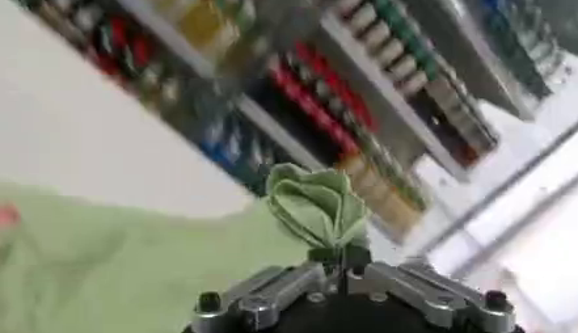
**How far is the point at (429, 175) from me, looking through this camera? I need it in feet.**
7 feet

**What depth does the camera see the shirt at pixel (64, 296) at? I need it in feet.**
1 foot

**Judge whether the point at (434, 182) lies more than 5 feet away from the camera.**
yes

